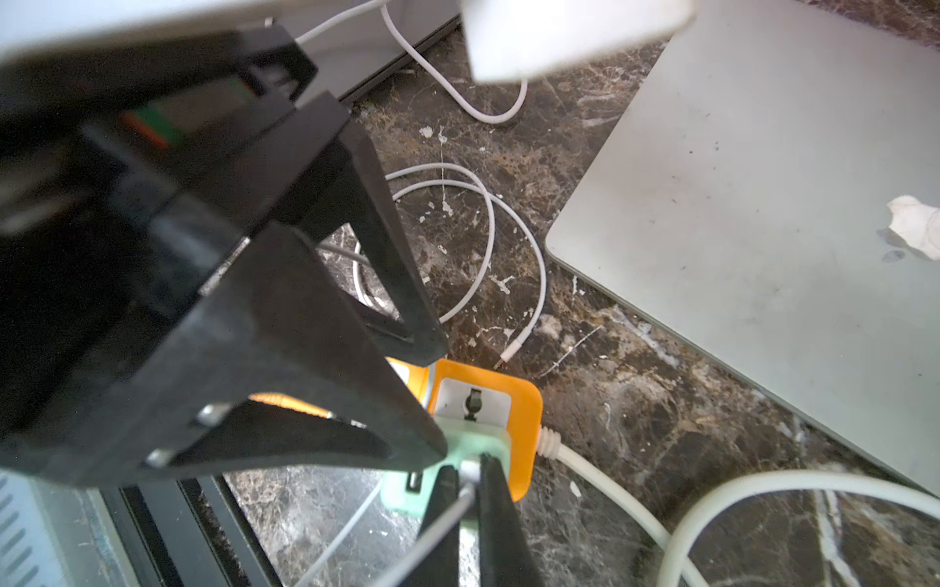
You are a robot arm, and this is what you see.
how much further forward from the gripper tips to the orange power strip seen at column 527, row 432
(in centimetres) 4.1 cm
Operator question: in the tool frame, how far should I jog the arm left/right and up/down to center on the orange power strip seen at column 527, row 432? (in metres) 0.025 m right / 0.028 m down
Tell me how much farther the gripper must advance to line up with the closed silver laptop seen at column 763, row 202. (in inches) 4.5 in
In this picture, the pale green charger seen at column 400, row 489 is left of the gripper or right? left
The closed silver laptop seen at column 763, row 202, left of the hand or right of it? right
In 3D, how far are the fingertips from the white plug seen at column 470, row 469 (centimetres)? 0.2 cm
